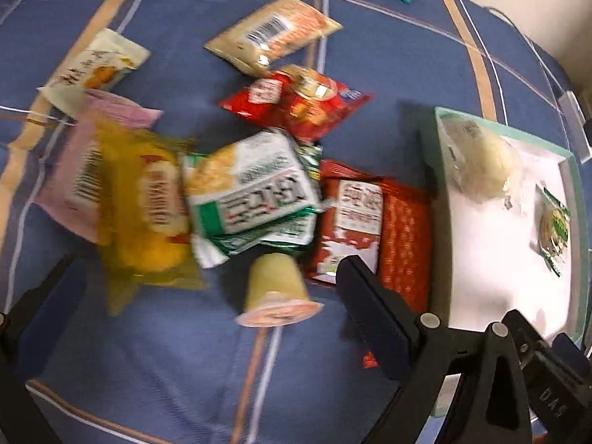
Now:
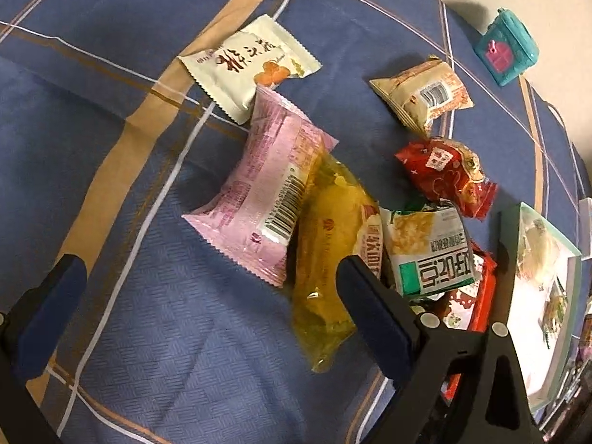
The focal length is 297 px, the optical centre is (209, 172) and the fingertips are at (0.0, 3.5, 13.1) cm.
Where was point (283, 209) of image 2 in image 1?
[87, 178]
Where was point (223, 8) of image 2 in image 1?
[80, 35]
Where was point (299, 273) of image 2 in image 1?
[100, 227]
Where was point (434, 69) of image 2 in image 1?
[268, 7]
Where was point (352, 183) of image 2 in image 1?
[140, 140]
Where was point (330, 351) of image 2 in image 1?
[129, 293]
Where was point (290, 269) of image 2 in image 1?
[100, 226]
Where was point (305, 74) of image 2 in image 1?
[136, 65]
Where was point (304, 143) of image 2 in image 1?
[105, 122]
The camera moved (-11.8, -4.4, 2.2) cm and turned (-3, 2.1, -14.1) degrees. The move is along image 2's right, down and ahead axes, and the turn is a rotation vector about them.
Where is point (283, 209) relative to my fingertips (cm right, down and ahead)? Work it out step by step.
In image 1: (87, 178)
Lens distortion: small
With the camera's turn undone = (87, 178) rotated by (3, -2.1, 14.1) degrees = (78, 131)
Disparity in x = 78 - 283 = -205 px
Pixels from centre = 78 - 209 = -131 px
Depth = (focal length × move right - pixels from centre × move ahead) / disparity = (297 × (-11.8) - (-131) × 2.2) / (-205) = (-3504.6 - (-288.2)) / (-205) = -3216.4 / (-205) = 15.7 cm
Right of the camera = (x - centre x) × depth / focal length = (283 - 209) × 15.7 / 297 = 3.9 cm
Down from the camera = (y - centre y) × depth / focal length = (209 - 172) × 15.7 / 297 = 2.0 cm
Offset = (right, down, depth) - fingertips = (3.9, 2.0, 15.7) - (0.0, 3.5, 13.1) = (3.9, -1.5, 2.6) cm
Is that point where the fingertips would close? no
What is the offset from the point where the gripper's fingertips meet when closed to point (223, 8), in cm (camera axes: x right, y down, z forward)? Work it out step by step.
In image 1: (80, 35)
Lens distortion: too large to triangulate
Depth by eye ≈ 23.8 cm
Right of the camera ≈ 1.3 cm
Down from the camera ≈ -14.7 cm
Offset = (right, down, depth) - fingertips = (1.3, -14.7, 23.8) - (0.0, 3.5, 13.1) = (1.3, -18.2, 10.7) cm
Is that point where the fingertips would close? no
